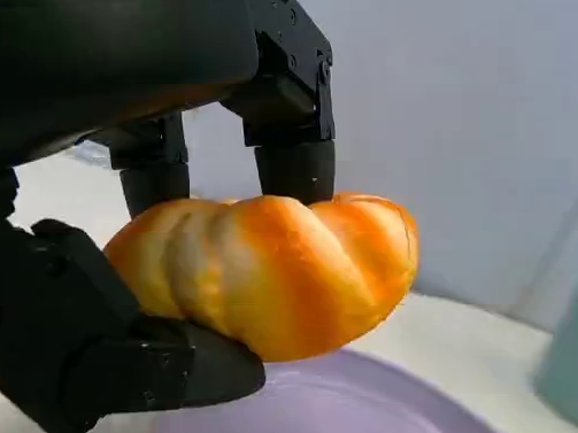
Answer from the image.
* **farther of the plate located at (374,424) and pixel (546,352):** pixel (546,352)
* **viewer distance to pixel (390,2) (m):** 0.371
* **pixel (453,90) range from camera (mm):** 393
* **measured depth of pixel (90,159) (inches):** 18.5
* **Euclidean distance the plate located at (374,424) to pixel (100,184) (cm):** 32.0
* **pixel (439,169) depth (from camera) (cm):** 42.4
